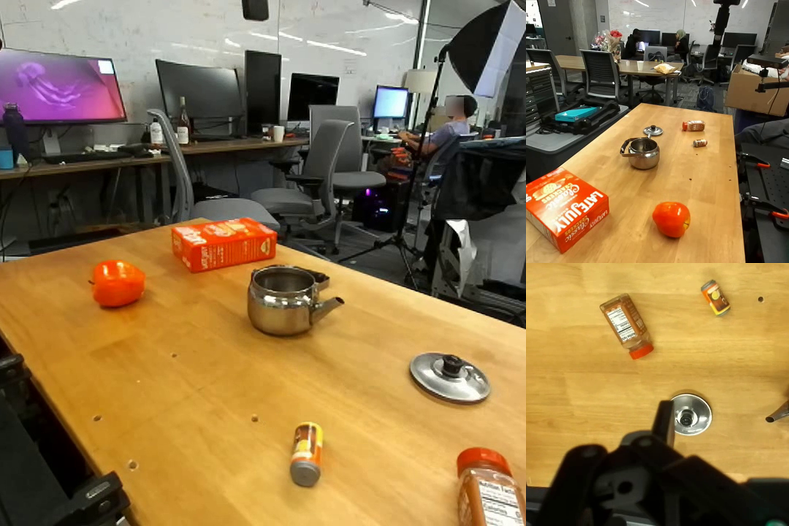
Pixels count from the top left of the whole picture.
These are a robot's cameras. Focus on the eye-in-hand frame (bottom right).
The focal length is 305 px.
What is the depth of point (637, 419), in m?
0.64
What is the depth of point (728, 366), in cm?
57.2
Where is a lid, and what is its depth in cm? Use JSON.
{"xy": [697, 419], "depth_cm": 60.4}
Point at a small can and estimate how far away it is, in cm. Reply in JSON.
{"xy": [715, 297], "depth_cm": 49.3}
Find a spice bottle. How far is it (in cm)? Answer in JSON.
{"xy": [625, 323], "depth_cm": 50.8}
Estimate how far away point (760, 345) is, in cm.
55.0
